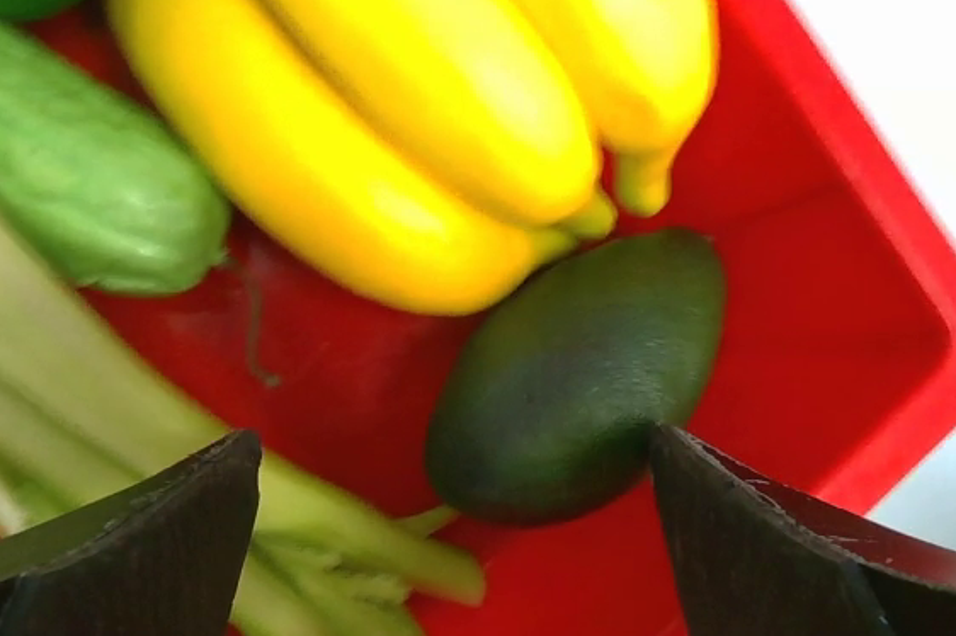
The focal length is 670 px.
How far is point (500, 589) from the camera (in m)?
0.17
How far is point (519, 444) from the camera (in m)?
0.14
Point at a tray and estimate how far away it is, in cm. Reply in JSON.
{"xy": [864, 308], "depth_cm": 15.5}
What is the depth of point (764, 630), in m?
0.09
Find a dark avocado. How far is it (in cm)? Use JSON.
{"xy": [575, 376], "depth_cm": 14.0}
